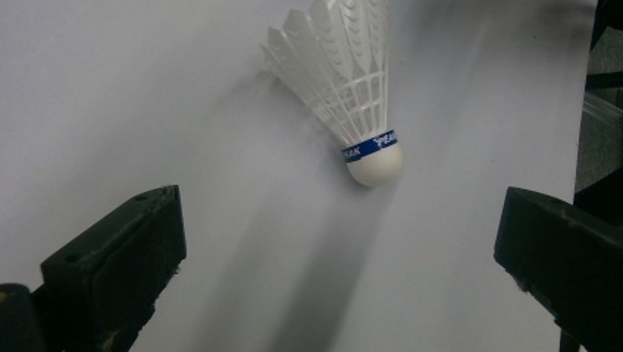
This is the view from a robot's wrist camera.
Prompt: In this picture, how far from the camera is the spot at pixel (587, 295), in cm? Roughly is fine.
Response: 6 cm.

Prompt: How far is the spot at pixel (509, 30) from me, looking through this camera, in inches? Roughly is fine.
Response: 9 in.

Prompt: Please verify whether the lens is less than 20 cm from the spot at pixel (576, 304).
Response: Yes.

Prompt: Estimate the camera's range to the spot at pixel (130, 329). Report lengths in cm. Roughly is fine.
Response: 6 cm.

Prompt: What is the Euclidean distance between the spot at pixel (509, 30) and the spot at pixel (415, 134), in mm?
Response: 119 mm.

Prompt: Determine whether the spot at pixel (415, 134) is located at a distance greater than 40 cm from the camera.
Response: No.

